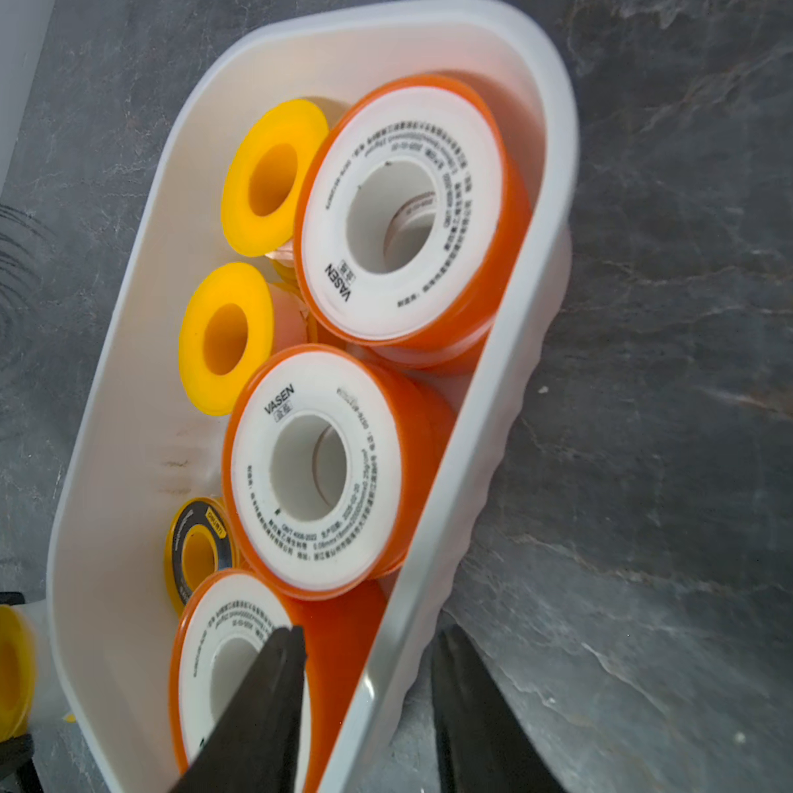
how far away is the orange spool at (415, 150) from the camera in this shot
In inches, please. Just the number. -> 5.0
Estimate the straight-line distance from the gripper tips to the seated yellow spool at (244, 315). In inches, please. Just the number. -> 5.0
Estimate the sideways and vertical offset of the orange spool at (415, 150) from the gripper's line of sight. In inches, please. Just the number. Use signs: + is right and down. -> +0.5, -3.5
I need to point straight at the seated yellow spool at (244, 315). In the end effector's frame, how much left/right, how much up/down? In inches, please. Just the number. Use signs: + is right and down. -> -2.0, -1.3
